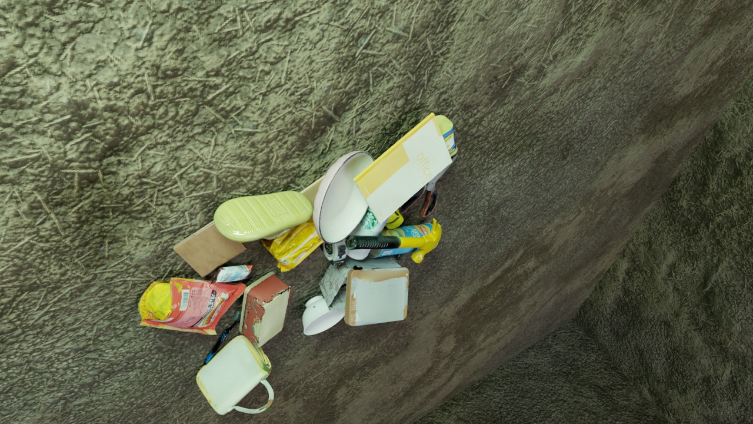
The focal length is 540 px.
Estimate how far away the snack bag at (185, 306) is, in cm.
106.0
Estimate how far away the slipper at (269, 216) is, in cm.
98.3
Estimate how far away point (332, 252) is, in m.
1.177
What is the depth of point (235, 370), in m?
1.238
